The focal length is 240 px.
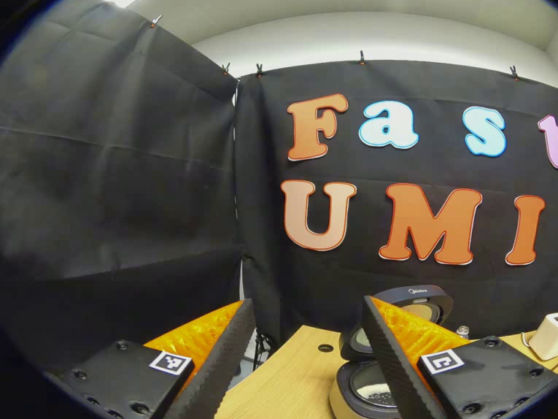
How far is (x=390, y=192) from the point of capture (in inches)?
30.20

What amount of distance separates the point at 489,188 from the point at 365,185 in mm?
495

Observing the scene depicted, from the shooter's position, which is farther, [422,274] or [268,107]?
[268,107]

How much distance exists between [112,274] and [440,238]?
1059 mm

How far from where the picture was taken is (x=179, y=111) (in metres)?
0.757

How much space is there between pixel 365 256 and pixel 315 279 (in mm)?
256

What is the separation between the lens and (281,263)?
42.61 inches

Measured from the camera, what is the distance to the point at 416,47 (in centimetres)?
70.8

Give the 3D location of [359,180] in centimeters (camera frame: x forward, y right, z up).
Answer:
(82.6, 30.1, 12.2)

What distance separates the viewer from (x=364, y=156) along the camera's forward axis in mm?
822

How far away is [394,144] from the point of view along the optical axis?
0.768 meters

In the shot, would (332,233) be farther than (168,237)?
Yes

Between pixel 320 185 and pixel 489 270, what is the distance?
0.786m

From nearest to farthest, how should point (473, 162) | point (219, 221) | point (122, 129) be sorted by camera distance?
point (122, 129)
point (473, 162)
point (219, 221)

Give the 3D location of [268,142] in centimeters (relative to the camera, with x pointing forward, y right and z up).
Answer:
(105.1, -5.6, 35.3)

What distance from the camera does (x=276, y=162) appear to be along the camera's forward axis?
39.93 inches

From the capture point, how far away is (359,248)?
32.86 inches

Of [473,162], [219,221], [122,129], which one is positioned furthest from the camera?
[219,221]

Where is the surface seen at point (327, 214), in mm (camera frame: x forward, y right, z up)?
(898, 188, -25)

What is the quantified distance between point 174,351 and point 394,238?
0.825 metres

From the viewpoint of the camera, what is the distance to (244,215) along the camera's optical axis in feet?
3.559

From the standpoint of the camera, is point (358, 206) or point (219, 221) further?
point (219, 221)

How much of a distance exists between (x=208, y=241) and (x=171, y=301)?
0.322 m
